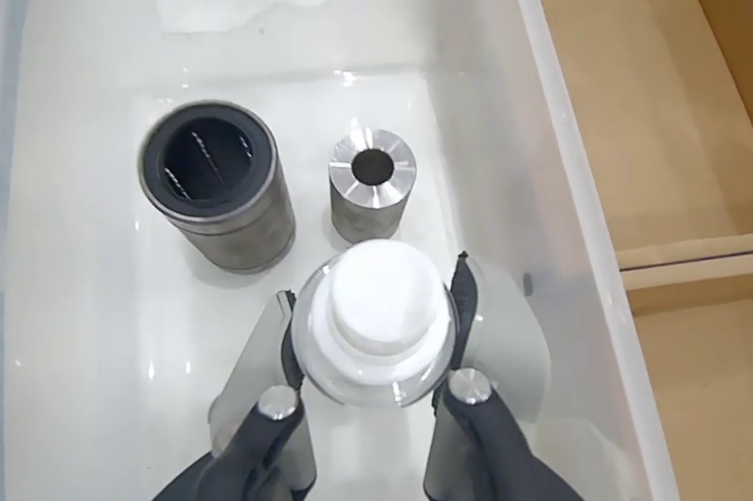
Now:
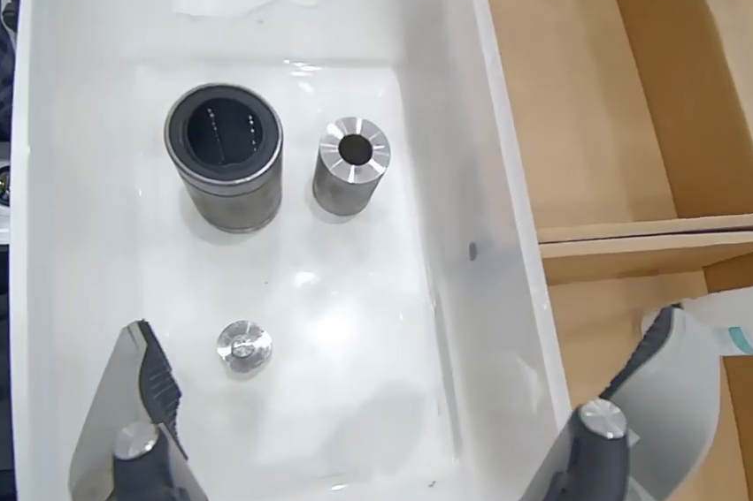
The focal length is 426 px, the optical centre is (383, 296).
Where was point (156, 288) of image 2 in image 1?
[153, 340]
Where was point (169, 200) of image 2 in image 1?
[169, 240]
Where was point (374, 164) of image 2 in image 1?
[397, 183]
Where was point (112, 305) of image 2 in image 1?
[101, 359]
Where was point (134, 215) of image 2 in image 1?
[132, 260]
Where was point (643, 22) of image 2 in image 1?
out of view
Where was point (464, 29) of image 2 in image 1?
[501, 7]
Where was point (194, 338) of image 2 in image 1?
[197, 400]
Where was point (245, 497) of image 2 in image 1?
out of view
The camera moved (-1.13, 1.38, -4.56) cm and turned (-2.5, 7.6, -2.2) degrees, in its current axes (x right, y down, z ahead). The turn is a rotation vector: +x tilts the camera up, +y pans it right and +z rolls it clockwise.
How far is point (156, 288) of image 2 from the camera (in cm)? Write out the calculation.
Match in image 1: (153, 340)
Lens distortion: small
With the camera's turn undone = (153, 340) rotated by (2.5, -7.6, 2.2) degrees = (73, 314)
Parallax in x = 73 - 156 = -83 px
Pixels from centre = 73 - 383 = -310 px
Depth = (focal length * move right - pixels from centre * move ahead) / parallax = (426 * (-1.13) - (-310) * (-4.56)) / (-83) = (-481.38 - 1413.6) / (-83) = -1894.98 / (-83) = 22.8 cm
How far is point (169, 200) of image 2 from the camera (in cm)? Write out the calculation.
Match in image 1: (169, 240)
Lens distortion: small
With the camera's turn undone = (169, 240) rotated by (2.5, -7.6, 2.2) degrees = (94, 206)
Parallax in x = 94 - 169 = -75 px
Pixels from centre = 94 - 383 = -289 px
Depth = (focal length * move right - pixels from centre * move ahead) / parallax = (426 * (-1.13) - (-289) * (-4.56)) / (-75) = (-481.38 - 1317.84) / (-75) = -1799.22 / (-75) = 24.0 cm
